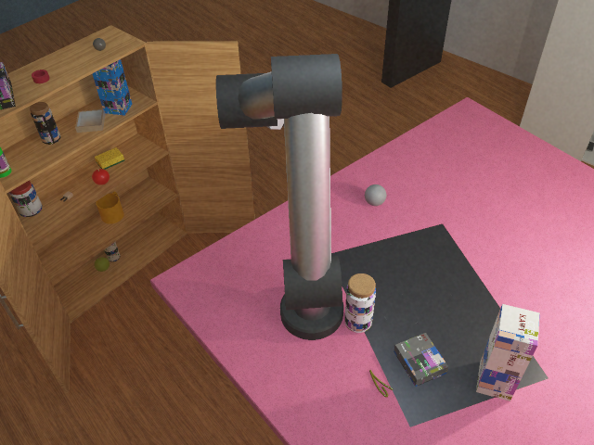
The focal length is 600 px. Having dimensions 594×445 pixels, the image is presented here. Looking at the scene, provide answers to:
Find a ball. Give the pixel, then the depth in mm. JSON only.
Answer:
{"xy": [375, 195], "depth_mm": 1532}

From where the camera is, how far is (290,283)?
120.6 cm

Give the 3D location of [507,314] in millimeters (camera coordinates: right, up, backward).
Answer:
(382, -168, -1084)

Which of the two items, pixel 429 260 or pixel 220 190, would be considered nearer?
pixel 429 260

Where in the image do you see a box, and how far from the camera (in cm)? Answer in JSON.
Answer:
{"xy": [420, 359], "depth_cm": 122.4}

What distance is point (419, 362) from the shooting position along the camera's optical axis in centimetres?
121.8

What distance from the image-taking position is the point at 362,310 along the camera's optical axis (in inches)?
48.75

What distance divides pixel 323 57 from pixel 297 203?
27.1 cm

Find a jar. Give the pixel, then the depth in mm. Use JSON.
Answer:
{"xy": [359, 302], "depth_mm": 1220}

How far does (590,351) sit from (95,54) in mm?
1676

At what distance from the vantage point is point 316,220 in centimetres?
114.1

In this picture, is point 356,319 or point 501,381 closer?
point 501,381

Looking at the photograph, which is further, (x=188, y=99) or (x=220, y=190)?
(x=220, y=190)

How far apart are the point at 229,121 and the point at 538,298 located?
2.605 ft

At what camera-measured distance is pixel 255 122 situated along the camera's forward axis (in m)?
1.209

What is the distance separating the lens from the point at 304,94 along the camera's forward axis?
1004mm

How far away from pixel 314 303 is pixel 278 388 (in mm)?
185

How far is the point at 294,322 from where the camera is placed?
4.222 feet

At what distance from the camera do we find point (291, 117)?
1046mm

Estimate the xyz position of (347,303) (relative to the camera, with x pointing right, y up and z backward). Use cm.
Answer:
(10.5, -16.9, -125.2)
